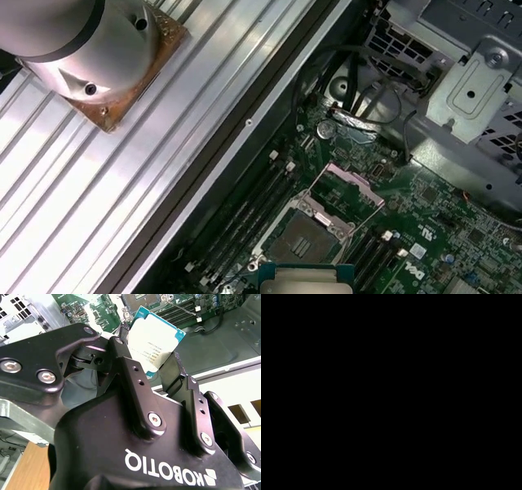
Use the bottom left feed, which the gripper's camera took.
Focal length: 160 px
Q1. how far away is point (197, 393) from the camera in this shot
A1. 0.12 m

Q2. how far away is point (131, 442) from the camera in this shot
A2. 0.07 m

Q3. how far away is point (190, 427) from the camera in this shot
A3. 0.09 m

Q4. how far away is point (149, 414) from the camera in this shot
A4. 0.08 m

